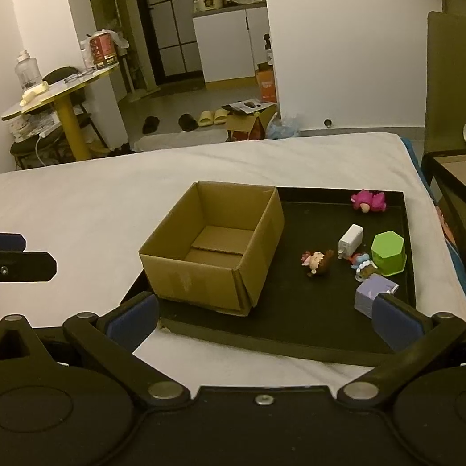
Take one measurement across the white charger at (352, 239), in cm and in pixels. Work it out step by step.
Actual span ≈ 6.0 cm
Edge pixels: (338, 257), (362, 227)
Span in the image = √((362 - 338)² + (257 - 227)²) = 38 px
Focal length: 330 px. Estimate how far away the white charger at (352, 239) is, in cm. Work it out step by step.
Distance from the camera = focal length · actual span / span in the image = 330 · 6.0 / 38 = 52.1 cm
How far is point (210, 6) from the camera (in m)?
2.303
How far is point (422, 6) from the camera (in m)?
1.222
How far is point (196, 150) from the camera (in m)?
0.881
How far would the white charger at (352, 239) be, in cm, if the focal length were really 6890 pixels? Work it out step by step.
Distance from the camera = focal length · actual span / span in the image = 6890 · 6.0 / 38 = 1087.9 cm
